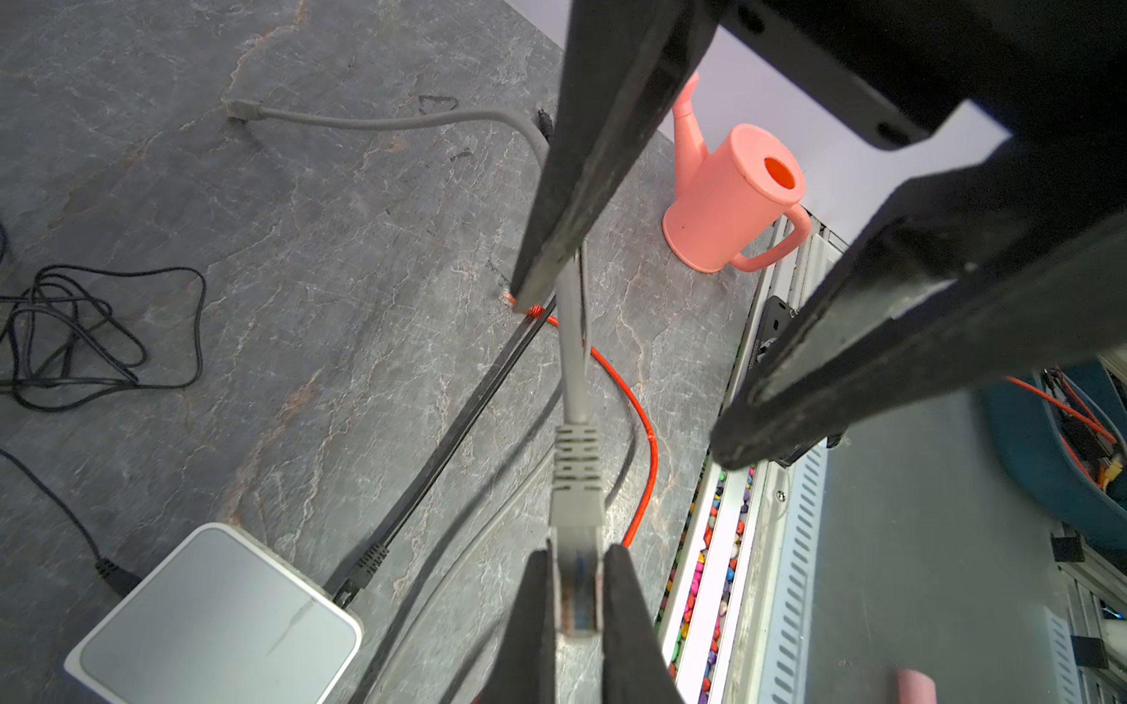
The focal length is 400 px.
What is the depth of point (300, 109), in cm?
35.2
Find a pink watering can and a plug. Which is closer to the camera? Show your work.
Pink watering can: at (731, 201), depth ≈ 39.2 cm
Plug: at (576, 487), depth ≈ 9.1 cm
Comparison: 9.1 < 39.2
Closer: plug
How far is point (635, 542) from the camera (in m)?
0.314
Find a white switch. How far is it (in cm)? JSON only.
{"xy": [213, 615], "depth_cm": 19.6}
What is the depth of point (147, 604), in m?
0.189
